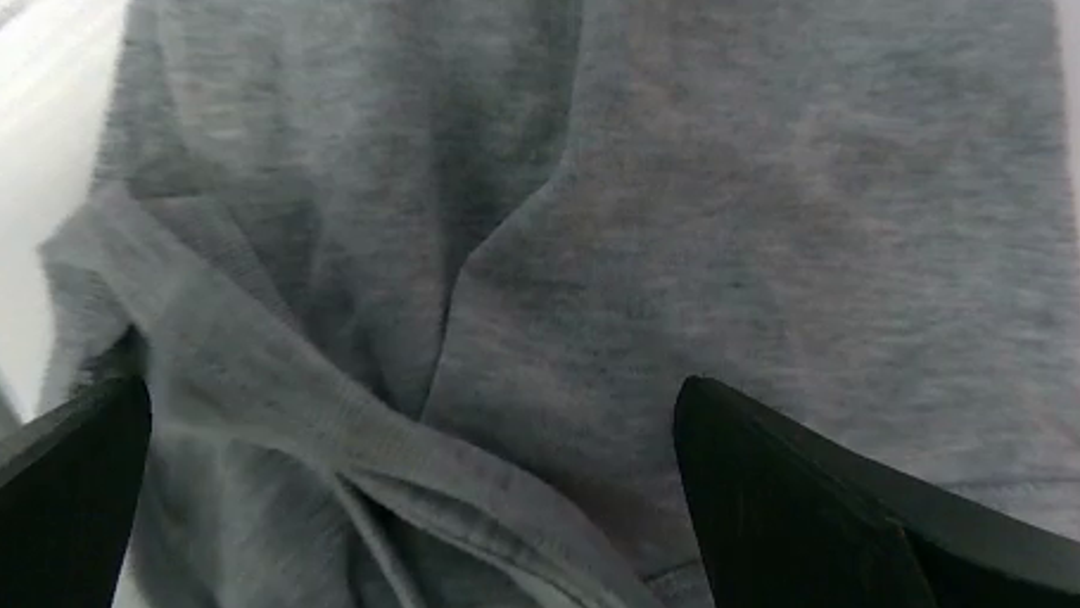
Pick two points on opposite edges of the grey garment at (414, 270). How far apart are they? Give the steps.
Physical size ≈ 17.4 cm
Edge pixels: (51, 270), (1078, 270)
Apparent size = 1078 - 51 = 1027 px
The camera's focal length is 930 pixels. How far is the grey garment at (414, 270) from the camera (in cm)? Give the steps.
Distance = focal length * physical size / apparent size = 930 * 17.4 / 1027 = 15.8 cm
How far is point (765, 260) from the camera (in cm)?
15.3
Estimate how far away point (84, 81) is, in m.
0.179
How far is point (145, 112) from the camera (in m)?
0.168
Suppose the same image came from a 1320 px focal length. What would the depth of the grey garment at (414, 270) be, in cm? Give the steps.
Distance = focal length * physical size / apparent size = 1320 * 17.4 / 1027 = 22.4 cm
